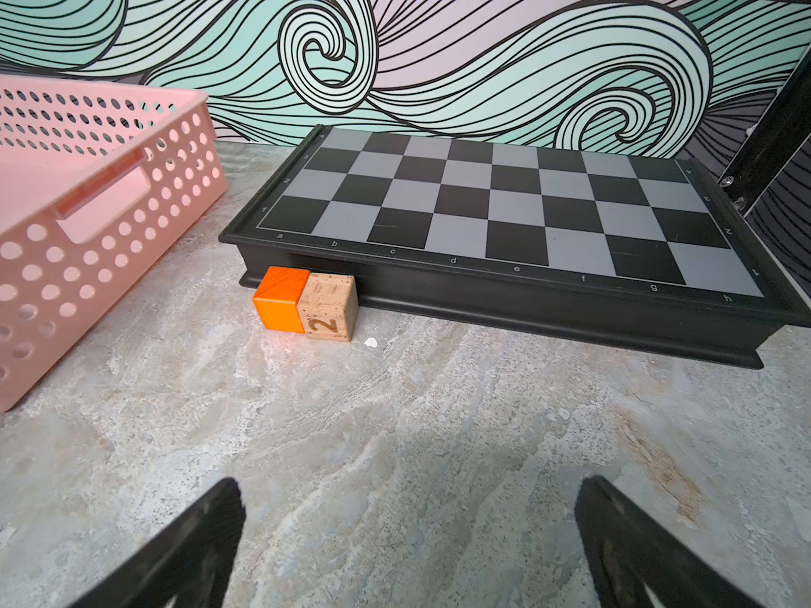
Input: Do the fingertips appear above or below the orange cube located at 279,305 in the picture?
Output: Below.
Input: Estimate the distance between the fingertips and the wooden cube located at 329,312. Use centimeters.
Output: About 12.6 centimeters.
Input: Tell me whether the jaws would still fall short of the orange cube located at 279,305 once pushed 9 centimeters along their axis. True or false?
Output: True.
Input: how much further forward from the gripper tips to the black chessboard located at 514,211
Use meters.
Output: About 0.187 meters.
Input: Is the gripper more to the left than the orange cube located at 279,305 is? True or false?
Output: False.
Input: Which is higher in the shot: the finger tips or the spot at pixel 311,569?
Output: The finger tips.
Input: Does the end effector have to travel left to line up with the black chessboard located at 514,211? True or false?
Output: False.
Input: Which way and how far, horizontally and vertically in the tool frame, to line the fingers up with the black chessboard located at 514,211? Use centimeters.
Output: Right: 8.0 centimeters and up: 3.2 centimeters.
